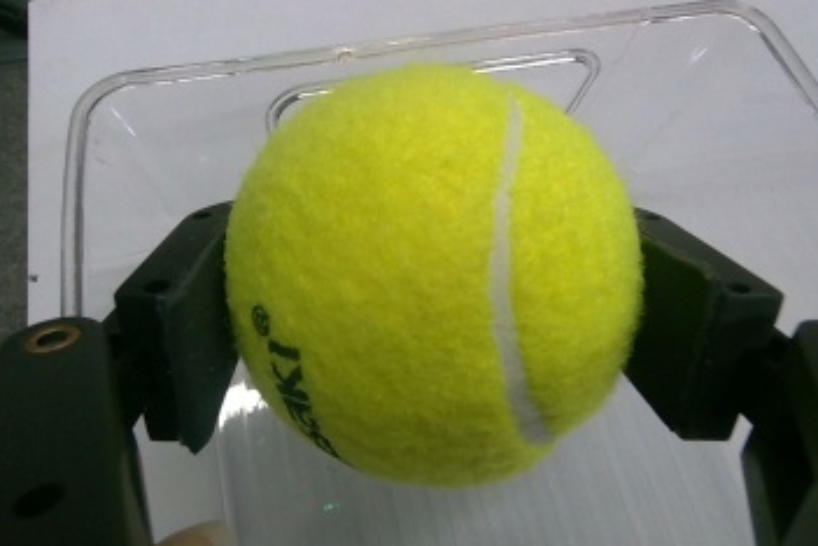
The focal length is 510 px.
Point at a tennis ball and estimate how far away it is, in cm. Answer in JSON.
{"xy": [432, 250], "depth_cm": 5.0}
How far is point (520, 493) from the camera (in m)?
0.143
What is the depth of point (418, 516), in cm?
13.9
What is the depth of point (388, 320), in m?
0.051
